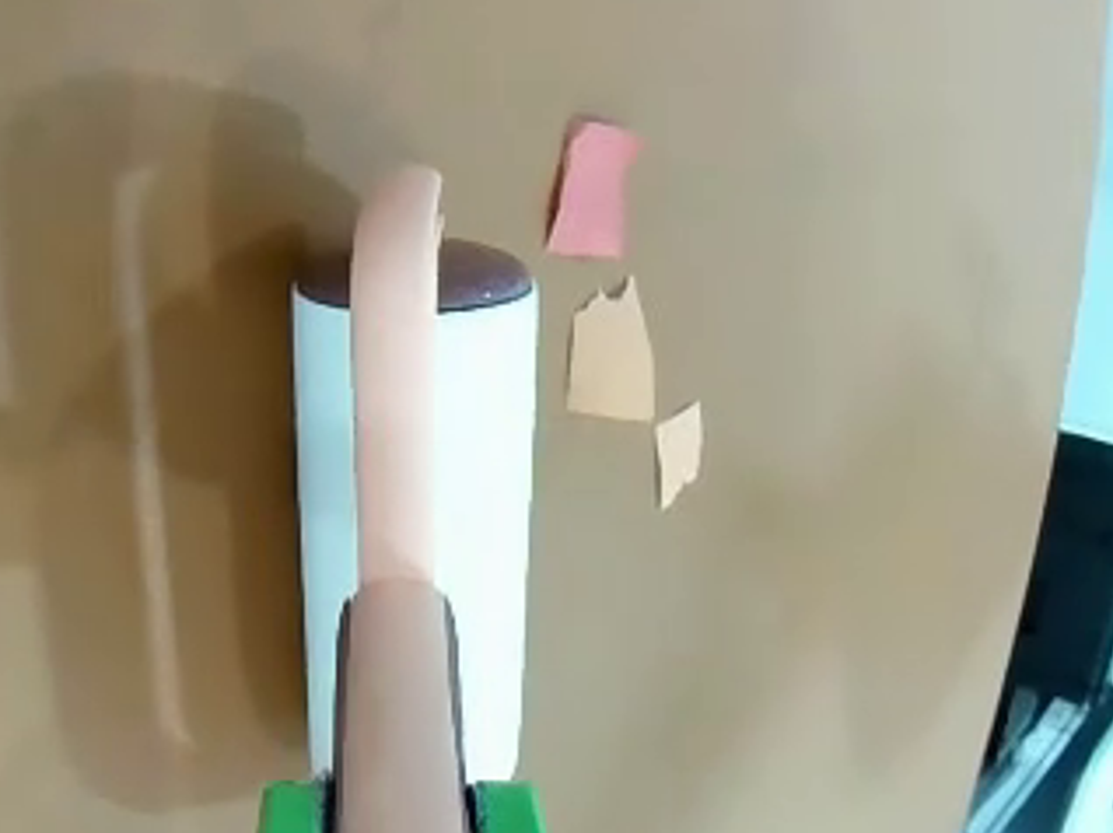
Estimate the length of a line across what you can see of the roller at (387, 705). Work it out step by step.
Real size ≈ 4.0 cm
Endpoints: (309, 705), (519, 705)
Size in the image = 519 - 309 = 210 px
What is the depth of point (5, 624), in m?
0.198
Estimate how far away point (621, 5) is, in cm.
25.9
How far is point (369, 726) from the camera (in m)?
0.147
